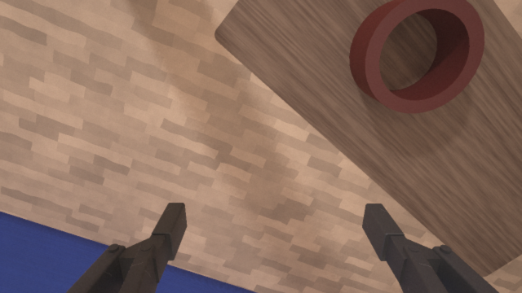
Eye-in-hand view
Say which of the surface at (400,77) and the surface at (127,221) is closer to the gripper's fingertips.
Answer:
the surface at (400,77)
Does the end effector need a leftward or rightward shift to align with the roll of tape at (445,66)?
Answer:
right
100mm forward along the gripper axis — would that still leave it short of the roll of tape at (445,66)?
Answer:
yes
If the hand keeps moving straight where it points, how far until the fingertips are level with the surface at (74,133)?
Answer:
161mm
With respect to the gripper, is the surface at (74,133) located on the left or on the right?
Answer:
left
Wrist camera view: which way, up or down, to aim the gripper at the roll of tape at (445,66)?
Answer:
up
